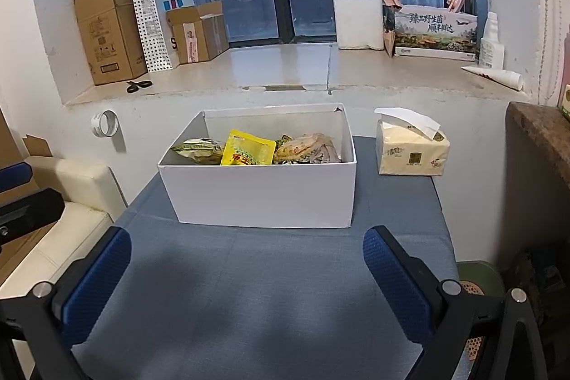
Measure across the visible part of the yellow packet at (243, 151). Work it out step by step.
Actual size ≈ 8.4 cm
Opposite edges: (225, 146), (272, 159)
Size in the image = √((272 - 225)² + (159 - 146)²) = 49 px
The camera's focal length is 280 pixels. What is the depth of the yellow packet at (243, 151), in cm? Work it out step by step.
Depth = focal length × actual size / size in the image = 280 × 8.4 / 49 = 48.0 cm
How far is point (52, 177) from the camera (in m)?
0.974
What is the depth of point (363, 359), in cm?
21.5
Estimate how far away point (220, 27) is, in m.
1.022
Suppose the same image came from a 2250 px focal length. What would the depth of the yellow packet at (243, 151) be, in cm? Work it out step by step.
Depth = focal length × actual size / size in the image = 2250 × 8.4 / 49 = 385.7 cm
